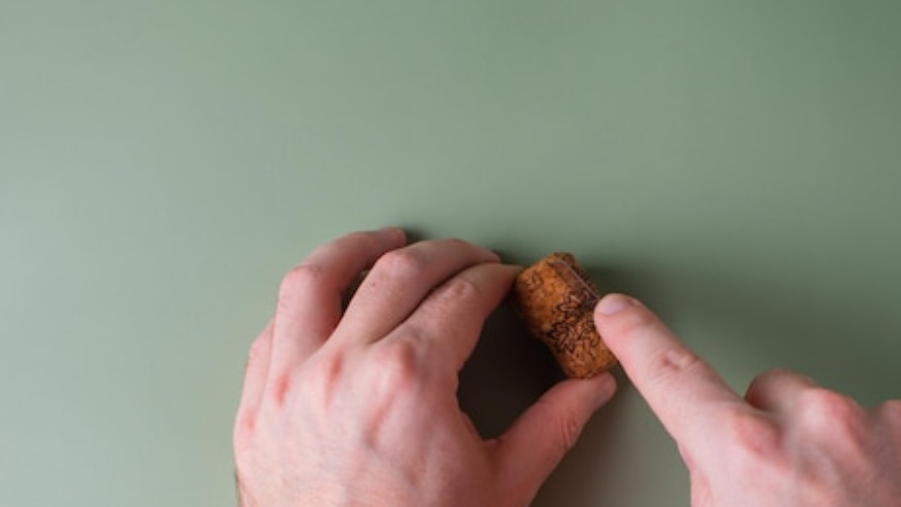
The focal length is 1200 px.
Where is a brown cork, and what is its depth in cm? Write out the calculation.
Pixel: (564, 313)
Edge pixels: (538, 261), (593, 375)
Span in pixels = sqrt((593 - 538)^2 + (375 - 261)^2) = 127 px
Physical span: about 4.4 cm
Distance = focal length * physical span / span in pixels = 1200 * 4.4 / 127 = 41.6 cm
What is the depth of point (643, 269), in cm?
44.5
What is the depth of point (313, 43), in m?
0.449
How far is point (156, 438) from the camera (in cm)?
45.0
